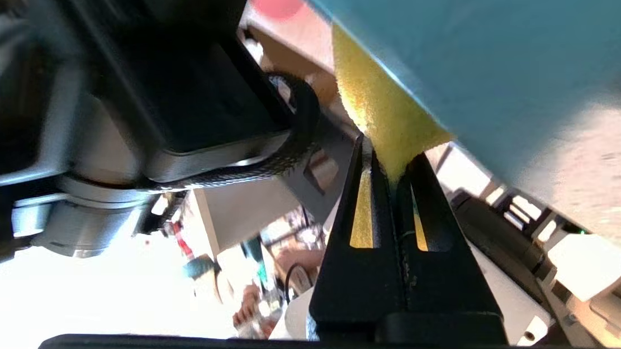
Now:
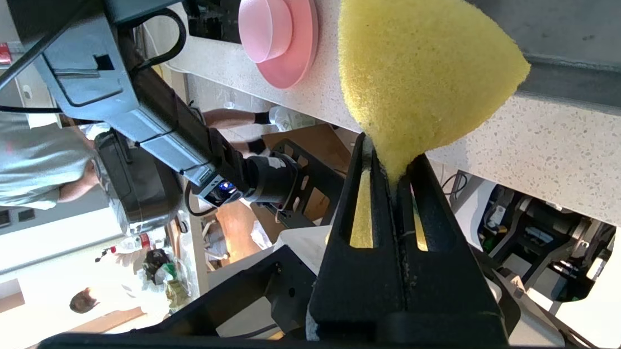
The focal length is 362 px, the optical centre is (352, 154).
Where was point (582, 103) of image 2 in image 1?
out of view
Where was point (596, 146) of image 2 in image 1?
out of view
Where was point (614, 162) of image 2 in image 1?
out of view
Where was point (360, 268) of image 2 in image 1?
on the gripper
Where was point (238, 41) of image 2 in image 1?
out of view
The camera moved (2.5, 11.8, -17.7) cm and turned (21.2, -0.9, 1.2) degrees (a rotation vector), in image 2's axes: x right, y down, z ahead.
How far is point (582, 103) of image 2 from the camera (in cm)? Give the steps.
Same point in image 1: out of view, so can't triangulate
Depth: about 33.0 cm
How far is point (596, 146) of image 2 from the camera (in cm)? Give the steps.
Same point in image 1: out of view, so can't triangulate
Depth: about 32.6 cm
